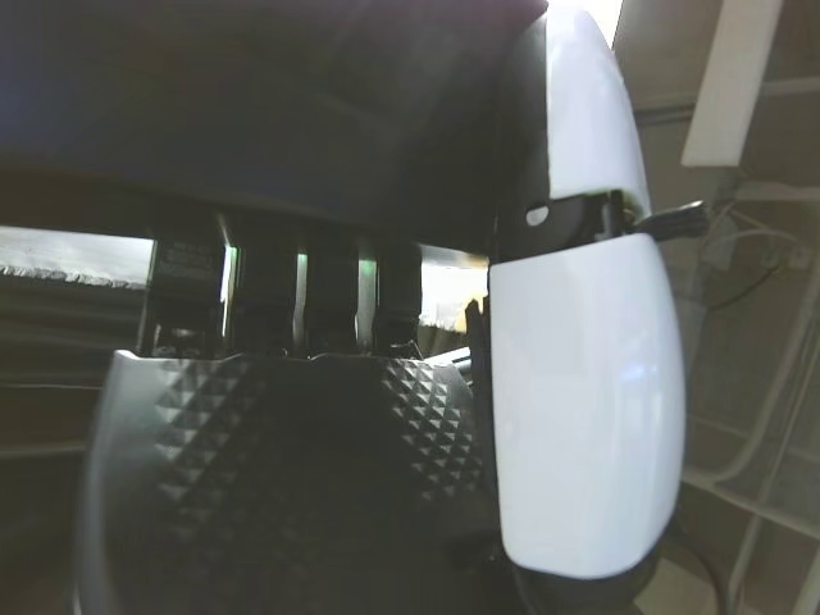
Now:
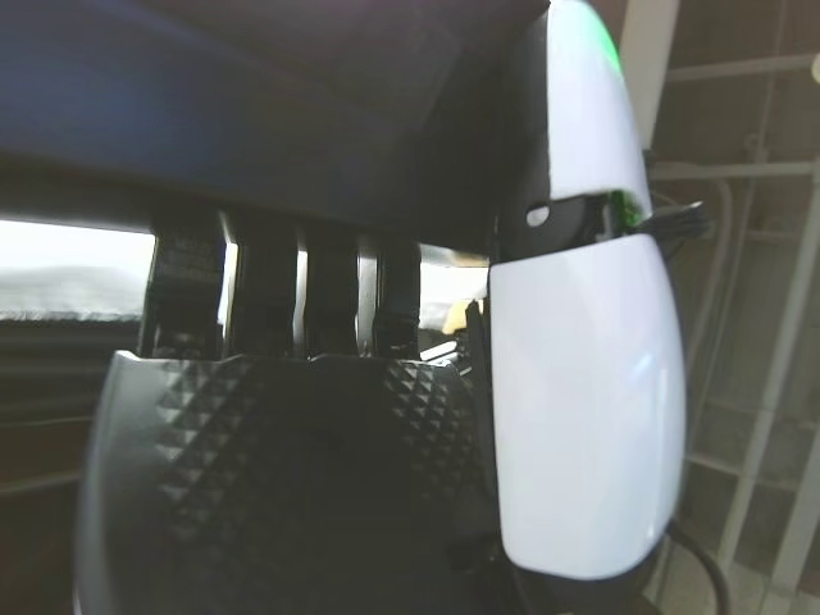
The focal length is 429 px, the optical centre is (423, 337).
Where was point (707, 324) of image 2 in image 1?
[794, 364]
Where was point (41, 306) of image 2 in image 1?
[29, 261]
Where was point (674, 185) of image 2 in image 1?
[765, 207]
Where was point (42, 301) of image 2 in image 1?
[30, 256]
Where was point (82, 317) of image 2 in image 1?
[72, 277]
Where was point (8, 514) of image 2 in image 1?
[0, 476]
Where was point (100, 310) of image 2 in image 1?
[91, 272]
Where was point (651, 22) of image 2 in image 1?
[746, 31]
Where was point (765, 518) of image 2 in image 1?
out of view
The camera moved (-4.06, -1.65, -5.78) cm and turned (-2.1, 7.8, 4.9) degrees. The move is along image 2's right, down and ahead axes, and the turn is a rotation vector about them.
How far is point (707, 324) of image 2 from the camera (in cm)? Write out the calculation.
In image 1: (794, 364)
Lens distortion: too large to triangulate
Depth: about 196.9 cm
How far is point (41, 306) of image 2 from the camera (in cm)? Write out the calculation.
In image 1: (29, 261)
Lens distortion: too large to triangulate
Depth: about 31.9 cm
